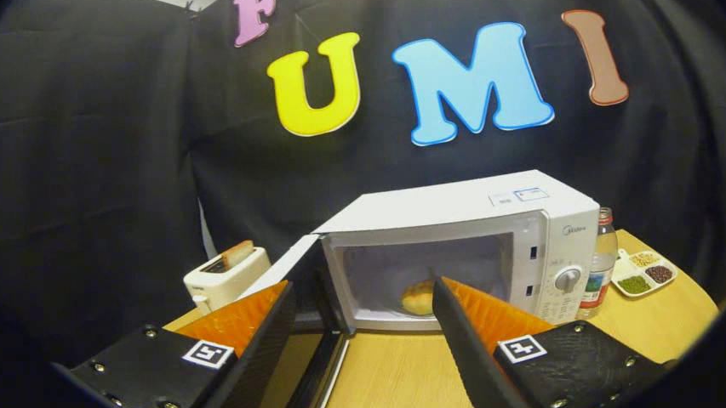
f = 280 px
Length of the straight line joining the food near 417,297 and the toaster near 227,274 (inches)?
13.7in.
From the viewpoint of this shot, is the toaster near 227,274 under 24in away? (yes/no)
Yes.
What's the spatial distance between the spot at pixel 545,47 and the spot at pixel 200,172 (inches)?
46.0in.
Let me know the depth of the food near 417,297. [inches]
16.2in.
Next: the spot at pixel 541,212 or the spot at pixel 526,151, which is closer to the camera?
The spot at pixel 541,212.
